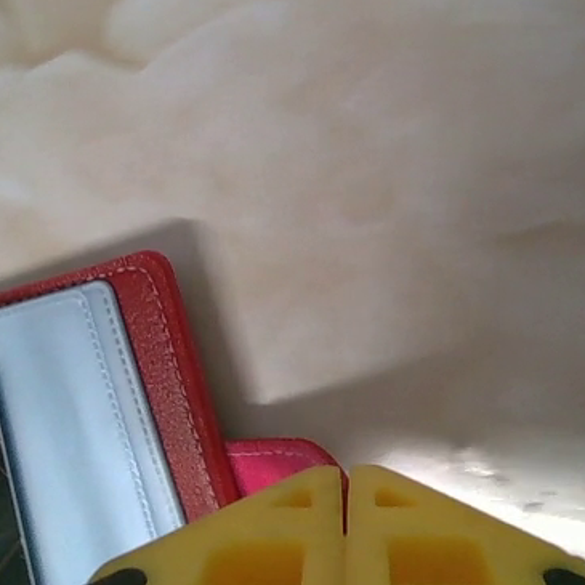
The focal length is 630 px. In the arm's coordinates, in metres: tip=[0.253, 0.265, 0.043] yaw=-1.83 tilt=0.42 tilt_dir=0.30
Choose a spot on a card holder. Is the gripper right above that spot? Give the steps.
Card holder: pixel (175, 369)
Spot straight below the gripper: (386, 420)
Offset right in the image ≈ -0.042 m
Offset up in the image ≈ 0.010 m
Image right, in the arm's axes = (cos(yaw), sin(yaw)) = (cos(-1.83), sin(-1.83)) = (-0.256, -0.967)
Image up, in the arm's axes = (-sin(yaw), cos(yaw)) = (0.967, -0.256)
Move = offset right × image right + offset up × image up = -0.042 × (-0.256, -0.967) + 0.010 × (0.967, -0.256) = (0.020, 0.038) m
Target = tip + move = (0.253, 0.265) + (0.020, 0.038) = (0.273, 0.303) m
Length of the move = √(0.020² + 0.038²) = 0.043 m
Lined up (within 0.02 m)? 0.043 ≥ 0.02, so no
